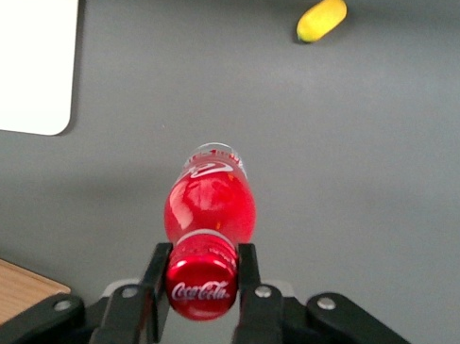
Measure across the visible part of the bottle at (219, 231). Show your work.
Physical size ≈ 4.2 cm
Edge pixels: (166, 231), (252, 231)
Size in the image = 252 − 166 = 86 px
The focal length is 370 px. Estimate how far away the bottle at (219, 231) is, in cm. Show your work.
Depth = focal length × physical size ÷ size in the image = 370 × 4.2 ÷ 86 = 18.1 cm
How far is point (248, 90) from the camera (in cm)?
61.1
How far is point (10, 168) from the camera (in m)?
0.612
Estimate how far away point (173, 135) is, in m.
0.615
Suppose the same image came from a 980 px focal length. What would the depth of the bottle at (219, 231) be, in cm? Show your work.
Depth = focal length × physical size ÷ size in the image = 980 × 4.2 ÷ 86 = 47.9 cm
